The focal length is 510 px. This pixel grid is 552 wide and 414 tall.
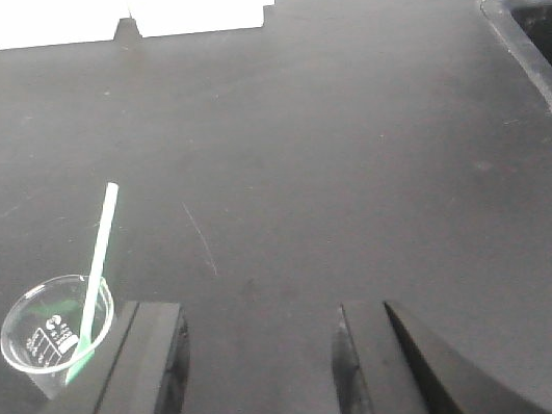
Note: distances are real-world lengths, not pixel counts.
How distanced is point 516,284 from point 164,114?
0.979ft

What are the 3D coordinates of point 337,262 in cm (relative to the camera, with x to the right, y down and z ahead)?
(3.8, 3.4, 31.8)

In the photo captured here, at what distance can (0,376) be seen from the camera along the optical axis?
28.0 cm

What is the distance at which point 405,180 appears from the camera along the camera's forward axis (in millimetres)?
364

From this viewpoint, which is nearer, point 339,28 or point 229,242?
point 229,242

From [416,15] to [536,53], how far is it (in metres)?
0.125

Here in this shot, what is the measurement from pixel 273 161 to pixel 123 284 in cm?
14.3

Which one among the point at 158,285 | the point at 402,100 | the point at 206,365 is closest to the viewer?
the point at 206,365

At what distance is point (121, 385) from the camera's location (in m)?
0.087

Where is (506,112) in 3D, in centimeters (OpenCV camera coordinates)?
(18.0, -7.4, 40.9)

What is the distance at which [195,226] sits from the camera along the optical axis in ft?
1.139

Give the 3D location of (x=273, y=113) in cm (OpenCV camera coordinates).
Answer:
(-0.2, -7.8, 43.0)

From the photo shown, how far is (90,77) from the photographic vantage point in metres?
0.492

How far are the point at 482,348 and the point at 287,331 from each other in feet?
0.335

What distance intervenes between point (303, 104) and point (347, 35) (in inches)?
4.84

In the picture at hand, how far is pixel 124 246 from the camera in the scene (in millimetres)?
340

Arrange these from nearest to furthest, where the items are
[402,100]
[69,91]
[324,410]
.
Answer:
[324,410] → [402,100] → [69,91]

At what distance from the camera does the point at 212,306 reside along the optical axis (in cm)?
30.2

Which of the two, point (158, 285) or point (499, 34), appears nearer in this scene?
point (158, 285)

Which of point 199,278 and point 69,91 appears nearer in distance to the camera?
point 199,278

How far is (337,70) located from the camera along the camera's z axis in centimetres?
47.0

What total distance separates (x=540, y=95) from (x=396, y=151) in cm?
13.6

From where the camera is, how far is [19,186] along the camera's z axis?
1.274ft
